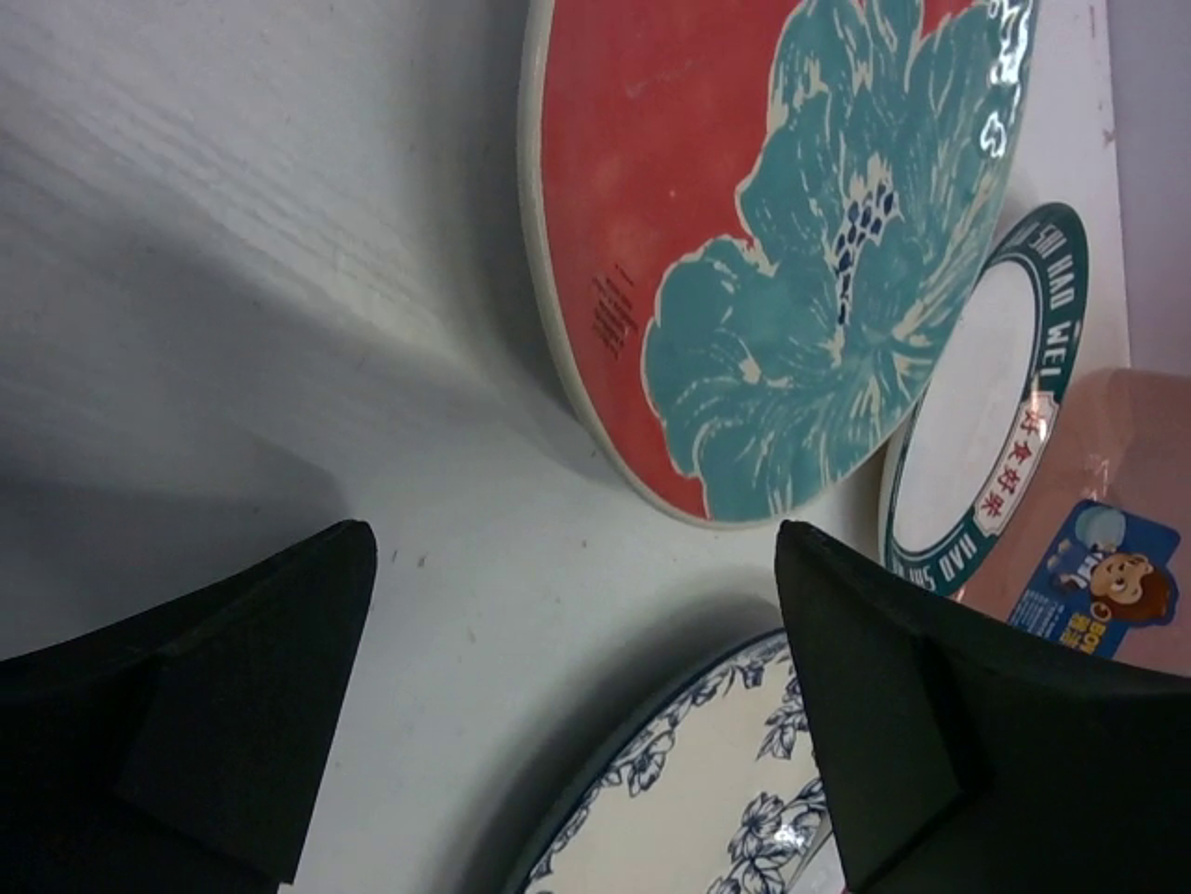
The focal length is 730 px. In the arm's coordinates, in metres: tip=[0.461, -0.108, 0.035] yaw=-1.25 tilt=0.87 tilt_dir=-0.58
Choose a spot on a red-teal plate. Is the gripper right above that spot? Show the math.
Red-teal plate: pixel (743, 241)
Spot straight below the gripper: (483, 488)
Error right in the picture ≈ 0.076 m
Error up in the picture ≈ 0.051 m
Picture right, in the arm's axes = (cos(yaw), sin(yaw)) = (cos(-1.25), sin(-1.25)) = (0.315, -0.949)
Picture up, in the arm's axes = (-sin(yaw), cos(yaw)) = (0.949, 0.315)
Move = error right × picture right + error up × picture up = 0.076 × (0.315, -0.949) + 0.051 × (0.949, 0.315) = (0.072, -0.056) m
Target = tip + move = (0.461, -0.108) + (0.072, -0.056) = (0.533, -0.164) m
Length of the move = √(0.072² + (-0.056)²) = 0.091 m
Lined up (within 0.02 m)? 0.091 ≥ 0.02, so no
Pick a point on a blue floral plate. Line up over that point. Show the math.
Blue floral plate: pixel (743, 803)
Spot straight below the gripper: (483, 488)
Error right in the picture ≈ 0.124 m
Error up in the picture ≈ -0.196 m
Picture right, in the arm's axes = (cos(yaw), sin(yaw)) = (cos(-1.25), sin(-1.25)) = (0.315, -0.949)
Picture up, in the arm's axes = (-sin(yaw), cos(yaw)) = (0.949, 0.315)
Move = error right × picture right + error up × picture up = 0.124 × (0.315, -0.949) + (-0.196) × (0.949, 0.315) = (-0.147, -0.179) m
Target = tip + move = (0.461, -0.108) + (-0.147, -0.179) = (0.314, -0.287) m
Length of the move = √((-0.147)² + (-0.179)²) = 0.232 m
Already lined up (within 0.02 m)? 0.232 ≥ 0.02, so no
